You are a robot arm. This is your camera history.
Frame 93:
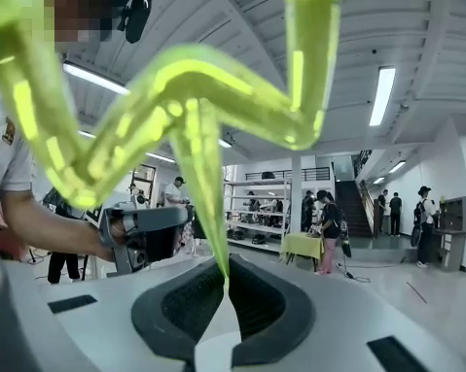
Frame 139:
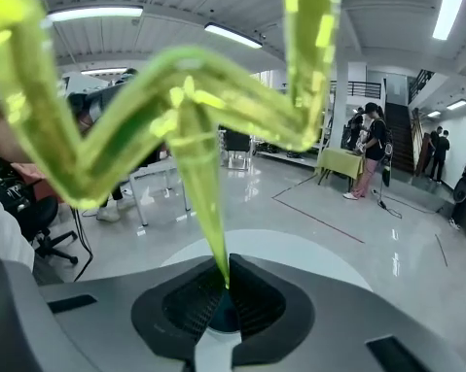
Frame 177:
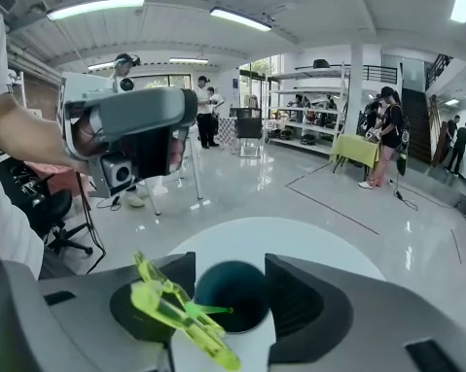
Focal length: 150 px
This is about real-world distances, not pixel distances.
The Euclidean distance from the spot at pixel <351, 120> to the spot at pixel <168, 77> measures 20 feet.
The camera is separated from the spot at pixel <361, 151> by 6 feet.
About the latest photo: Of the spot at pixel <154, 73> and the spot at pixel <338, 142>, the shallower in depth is the spot at pixel <338, 142>.
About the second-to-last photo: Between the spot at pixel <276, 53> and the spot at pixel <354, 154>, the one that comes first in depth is the spot at pixel <354, 154>.
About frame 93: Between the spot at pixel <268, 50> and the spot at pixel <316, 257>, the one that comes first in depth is the spot at pixel <268, 50>.
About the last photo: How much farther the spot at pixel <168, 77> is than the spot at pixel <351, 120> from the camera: 6 feet.
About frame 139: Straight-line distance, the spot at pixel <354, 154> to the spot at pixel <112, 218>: 12 feet.
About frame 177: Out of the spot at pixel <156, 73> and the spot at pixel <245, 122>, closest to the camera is the spot at pixel <245, 122>.
